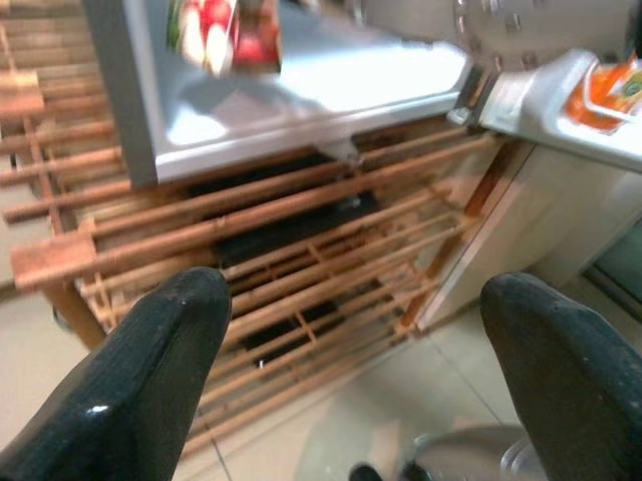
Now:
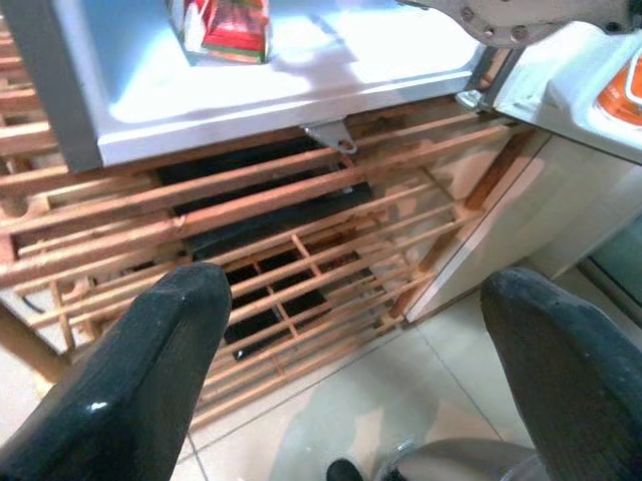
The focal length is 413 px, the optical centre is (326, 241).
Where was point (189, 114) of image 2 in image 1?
[225, 137]
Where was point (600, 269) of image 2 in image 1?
[607, 277]
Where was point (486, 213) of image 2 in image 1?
[484, 220]
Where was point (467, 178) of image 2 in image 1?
[464, 190]
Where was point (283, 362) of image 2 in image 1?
[302, 370]
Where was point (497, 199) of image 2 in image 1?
[493, 207]
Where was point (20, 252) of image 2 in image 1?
[99, 248]
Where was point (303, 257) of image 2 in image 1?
[319, 262]
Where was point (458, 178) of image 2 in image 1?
[456, 190]
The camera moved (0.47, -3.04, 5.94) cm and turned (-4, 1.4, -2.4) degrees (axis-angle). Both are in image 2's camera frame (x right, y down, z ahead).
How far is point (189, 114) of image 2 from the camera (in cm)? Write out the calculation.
Same point in image 1: (225, 137)
Lens distortion: small
Corrected for the turn = (225, 137) rotated by (4, -1.4, 2.4) degrees = (217, 100)
Disparity in x = 217 - 189 = 28 px
Pixels from centre = 217 - 326 = -109 px
Depth = (focal length × move right - pixels from centre × move ahead) / disparity = (413 × 0.47 - (-109) × 5.94) / 28 = (194.11 - (-647.46)) / 28 = 841.57 / 28 = 30.1 cm
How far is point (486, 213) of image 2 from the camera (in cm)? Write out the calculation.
Same point in image 1: (484, 220)
Lens distortion: small
Corrected for the turn = (484, 220) rotated by (4, -1.4, 2.4) degrees = (475, 198)
Disparity in y = 198 - 213 = -15 px
Pixels from centre = 198 - 241 = -43 px
Depth = (focal length × move down - pixels from centre × move ahead) / disparity = (413 × (-3.04) - (-43) × 5.94) / (-15) = (-1255.52 - (-255.42)) / (-15) = -1000.1 / (-15) = 66.7 cm
